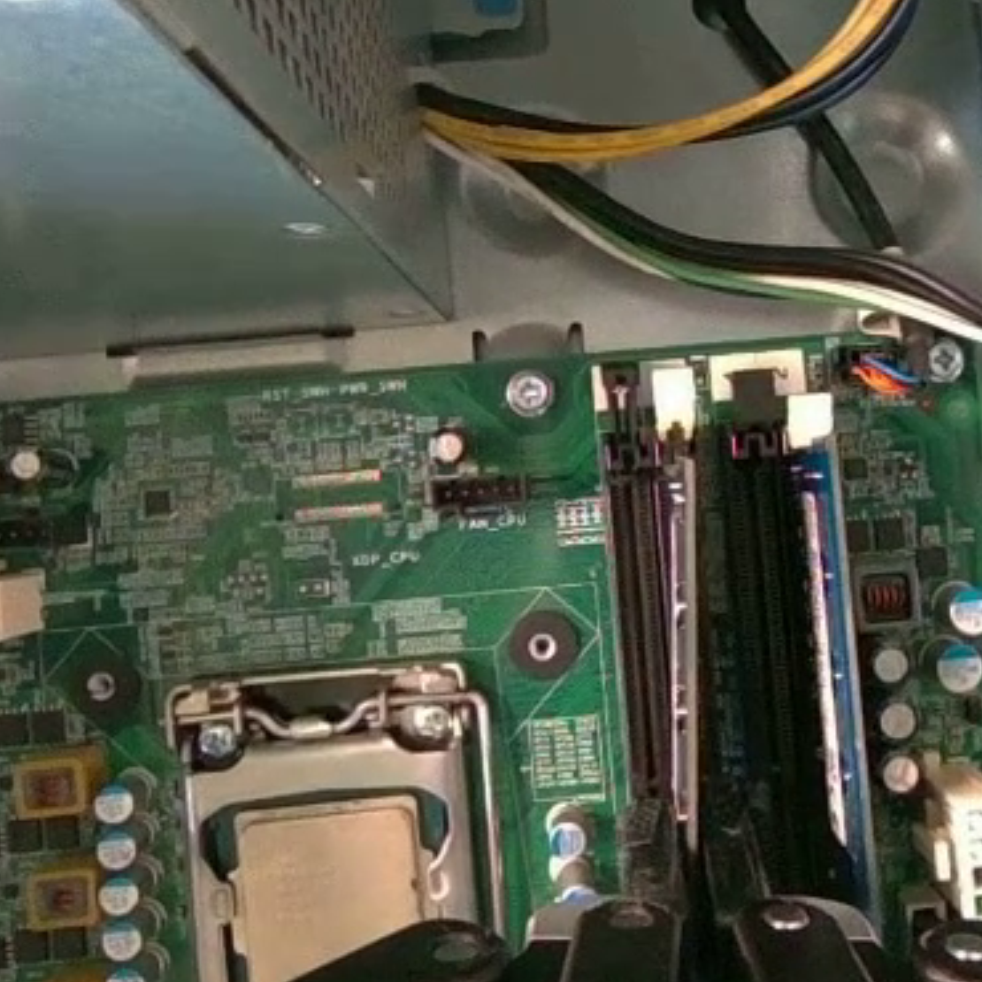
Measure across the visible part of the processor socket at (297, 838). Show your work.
Actual size ≈ 5.0 cm
Edges: (190, 851), (493, 817)
Size in the image = √((493 − 190)² + (851 − 817)²) = 305 px
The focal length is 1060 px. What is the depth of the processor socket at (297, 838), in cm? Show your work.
Depth = focal length × actual size / size in the image = 1060 × 5.0 / 305 = 17.4 cm
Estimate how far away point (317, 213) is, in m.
0.110
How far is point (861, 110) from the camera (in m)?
0.199
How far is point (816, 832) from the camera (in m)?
0.166
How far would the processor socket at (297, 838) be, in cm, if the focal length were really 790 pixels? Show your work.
Depth = focal length × actual size / size in the image = 790 × 5.0 / 305 = 13.0 cm
